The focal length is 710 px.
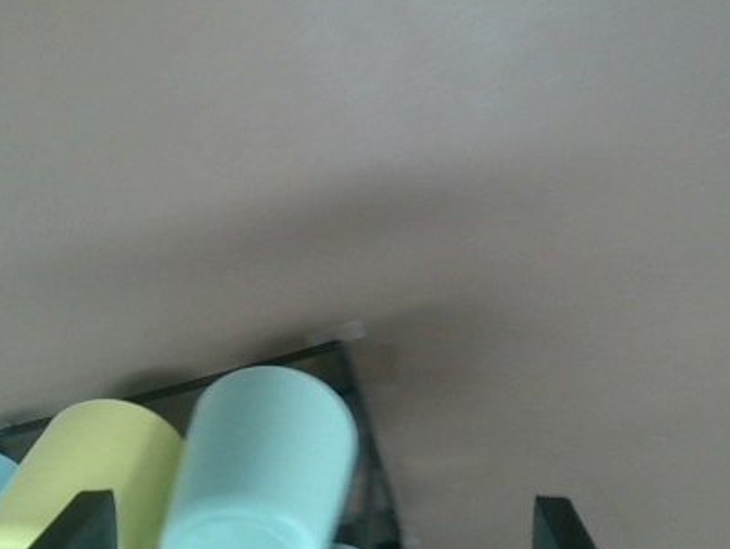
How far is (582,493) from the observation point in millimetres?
420

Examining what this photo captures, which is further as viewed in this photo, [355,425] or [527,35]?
[355,425]

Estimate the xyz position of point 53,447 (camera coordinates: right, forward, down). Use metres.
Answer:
(-0.131, 0.302, 0.073)

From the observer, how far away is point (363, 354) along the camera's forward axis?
404 mm

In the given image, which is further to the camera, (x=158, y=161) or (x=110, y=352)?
(x=110, y=352)

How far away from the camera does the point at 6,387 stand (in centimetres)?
41.4

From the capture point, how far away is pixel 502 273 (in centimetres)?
39.1

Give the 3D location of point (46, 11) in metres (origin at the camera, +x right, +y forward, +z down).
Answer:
(-0.166, 0.366, -0.137)

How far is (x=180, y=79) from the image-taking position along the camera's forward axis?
0.372 metres

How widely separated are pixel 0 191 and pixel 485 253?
0.268 m

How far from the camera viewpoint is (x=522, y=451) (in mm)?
415

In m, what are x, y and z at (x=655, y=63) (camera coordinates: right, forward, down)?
(0.153, 0.364, -0.111)

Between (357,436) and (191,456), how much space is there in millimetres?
144

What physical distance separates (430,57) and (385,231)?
9.5cm

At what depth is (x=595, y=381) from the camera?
0.404m

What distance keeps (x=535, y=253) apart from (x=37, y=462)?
0.861ft

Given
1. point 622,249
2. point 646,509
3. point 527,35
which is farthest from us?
point 646,509

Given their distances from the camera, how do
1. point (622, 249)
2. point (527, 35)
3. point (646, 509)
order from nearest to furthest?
point (527, 35) → point (622, 249) → point (646, 509)

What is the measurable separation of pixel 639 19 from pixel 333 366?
9.75 inches

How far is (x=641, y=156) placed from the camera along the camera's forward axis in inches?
14.76

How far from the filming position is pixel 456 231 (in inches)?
15.23

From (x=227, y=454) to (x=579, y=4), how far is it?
278 mm

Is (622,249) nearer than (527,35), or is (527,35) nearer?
(527,35)
